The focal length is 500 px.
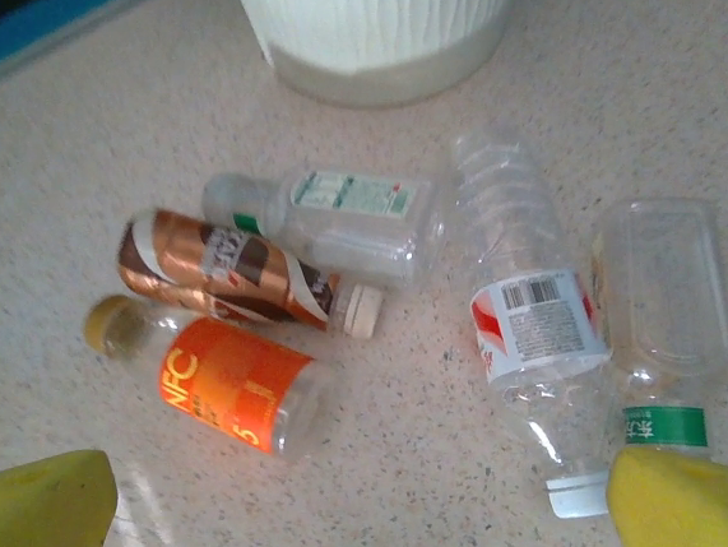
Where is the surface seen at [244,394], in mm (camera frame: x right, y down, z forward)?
(-62, 63, 256)

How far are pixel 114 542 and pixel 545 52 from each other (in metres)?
0.47

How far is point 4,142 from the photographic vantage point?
43.2 centimetres

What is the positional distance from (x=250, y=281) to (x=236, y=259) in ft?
0.05

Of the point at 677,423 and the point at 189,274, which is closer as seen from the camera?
the point at 677,423

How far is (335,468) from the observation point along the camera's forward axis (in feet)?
0.97

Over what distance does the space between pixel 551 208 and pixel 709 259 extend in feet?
0.28

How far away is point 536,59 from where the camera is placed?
41.1cm

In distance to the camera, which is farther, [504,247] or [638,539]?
[504,247]

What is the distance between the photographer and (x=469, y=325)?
1.065 ft

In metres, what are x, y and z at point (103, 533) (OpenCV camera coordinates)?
(-0.048, 0.048, 0.089)

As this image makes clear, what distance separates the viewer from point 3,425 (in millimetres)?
325

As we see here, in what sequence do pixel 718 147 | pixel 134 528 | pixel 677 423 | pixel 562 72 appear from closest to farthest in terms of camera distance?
pixel 677 423, pixel 134 528, pixel 718 147, pixel 562 72

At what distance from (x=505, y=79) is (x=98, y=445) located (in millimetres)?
401

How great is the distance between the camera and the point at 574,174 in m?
0.36

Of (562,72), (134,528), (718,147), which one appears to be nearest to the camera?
(134,528)

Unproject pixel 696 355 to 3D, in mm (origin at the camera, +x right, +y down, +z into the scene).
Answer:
(168, 41, 252)

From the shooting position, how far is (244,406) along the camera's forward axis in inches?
10.06

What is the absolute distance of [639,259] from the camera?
0.908ft

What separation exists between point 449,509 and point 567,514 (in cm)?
6.6

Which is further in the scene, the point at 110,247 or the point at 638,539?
the point at 110,247

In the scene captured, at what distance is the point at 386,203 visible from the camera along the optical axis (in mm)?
291

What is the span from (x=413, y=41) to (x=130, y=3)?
13.20 inches
